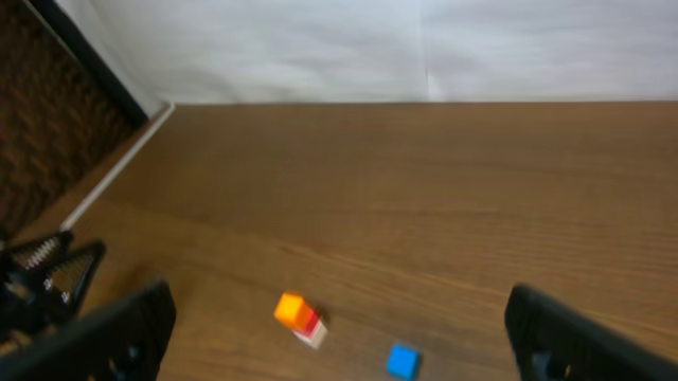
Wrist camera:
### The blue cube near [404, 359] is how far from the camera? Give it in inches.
14.0 in.

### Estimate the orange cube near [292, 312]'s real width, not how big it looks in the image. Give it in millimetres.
38 mm.

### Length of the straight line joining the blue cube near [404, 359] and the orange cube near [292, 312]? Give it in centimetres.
12.6 cm.

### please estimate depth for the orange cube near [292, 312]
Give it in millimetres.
375 mm.

